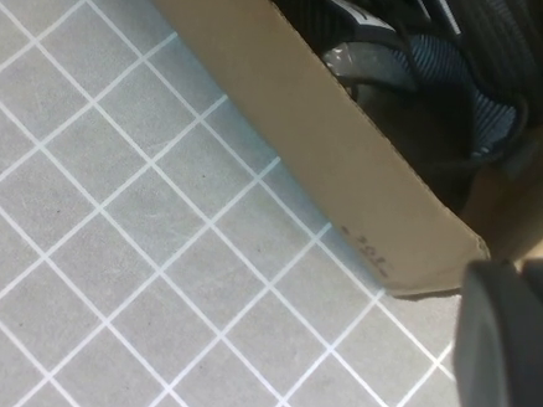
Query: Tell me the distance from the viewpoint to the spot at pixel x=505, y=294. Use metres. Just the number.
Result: 0.106
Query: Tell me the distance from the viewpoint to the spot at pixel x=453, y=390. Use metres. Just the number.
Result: 0.432
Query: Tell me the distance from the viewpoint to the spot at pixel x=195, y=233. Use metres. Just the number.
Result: 0.418
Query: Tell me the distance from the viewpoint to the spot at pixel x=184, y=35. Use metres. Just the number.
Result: 0.435
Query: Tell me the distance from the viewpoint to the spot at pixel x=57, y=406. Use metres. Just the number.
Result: 0.381
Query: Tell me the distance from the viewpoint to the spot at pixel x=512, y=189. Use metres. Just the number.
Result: 0.466
